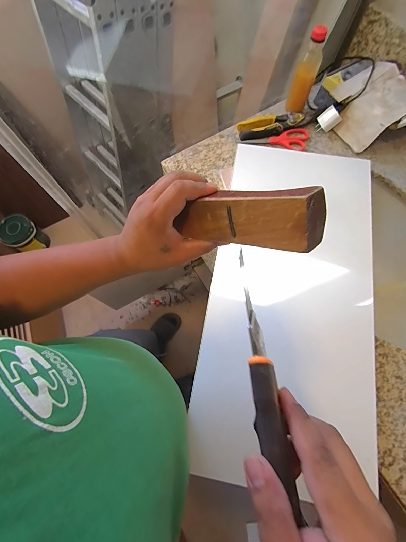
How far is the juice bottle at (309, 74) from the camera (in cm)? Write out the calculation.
Opposite edges: (323, 25), (290, 113)
Real size ≈ 22.1 cm
Apparent size = sqrt((323 - 290)^2 + (113 - 25)^2) = 94 px
Focal length ≈ 250 px
Depth = focal length * real size / apparent size = 250 * 22.1 / 94 = 58.8 cm
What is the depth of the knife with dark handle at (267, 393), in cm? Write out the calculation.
Opposite edges: (244, 286), (307, 527)
Real size ≈ 18.0 cm
Apparent size = sqrt((307 - 244)^2 + (527 - 286)^2) = 249 px
Depth = focal length * real size / apparent size = 250 * 18.0 / 249 = 18.1 cm
